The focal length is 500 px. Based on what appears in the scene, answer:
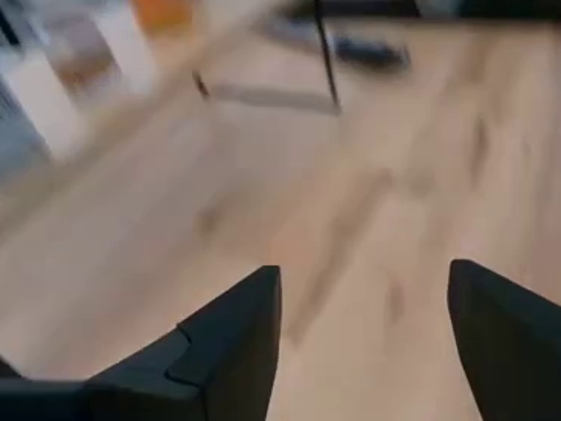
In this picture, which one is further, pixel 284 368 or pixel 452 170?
pixel 452 170

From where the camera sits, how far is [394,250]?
38.3 cm

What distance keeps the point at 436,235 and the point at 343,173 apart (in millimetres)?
117

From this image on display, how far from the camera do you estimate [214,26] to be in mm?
400

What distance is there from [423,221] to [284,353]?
15.7 cm

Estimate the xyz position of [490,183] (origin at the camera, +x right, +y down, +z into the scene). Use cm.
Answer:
(18.3, -2.3, 41.7)

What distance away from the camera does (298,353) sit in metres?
0.33

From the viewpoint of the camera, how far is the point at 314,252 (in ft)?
1.31

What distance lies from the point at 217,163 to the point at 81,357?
229 mm

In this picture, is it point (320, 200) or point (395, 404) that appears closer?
point (395, 404)

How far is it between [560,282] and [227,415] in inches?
12.87

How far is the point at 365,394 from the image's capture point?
30.3 centimetres

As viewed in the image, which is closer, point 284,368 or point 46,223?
point 284,368

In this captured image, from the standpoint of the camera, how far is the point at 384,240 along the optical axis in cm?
39.3

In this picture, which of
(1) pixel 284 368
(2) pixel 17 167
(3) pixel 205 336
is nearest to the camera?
(3) pixel 205 336

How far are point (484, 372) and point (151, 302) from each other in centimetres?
34.0

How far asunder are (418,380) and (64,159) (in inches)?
9.86

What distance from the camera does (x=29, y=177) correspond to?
282 mm

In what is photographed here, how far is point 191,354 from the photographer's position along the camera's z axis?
0.07 metres

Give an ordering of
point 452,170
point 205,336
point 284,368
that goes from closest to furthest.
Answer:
1. point 205,336
2. point 284,368
3. point 452,170

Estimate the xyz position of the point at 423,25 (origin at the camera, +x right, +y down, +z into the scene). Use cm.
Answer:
(20.1, -26.0, 67.6)

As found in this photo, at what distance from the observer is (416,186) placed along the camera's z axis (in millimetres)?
432

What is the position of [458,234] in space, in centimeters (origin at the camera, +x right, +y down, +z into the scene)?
(14.1, 1.9, 38.1)
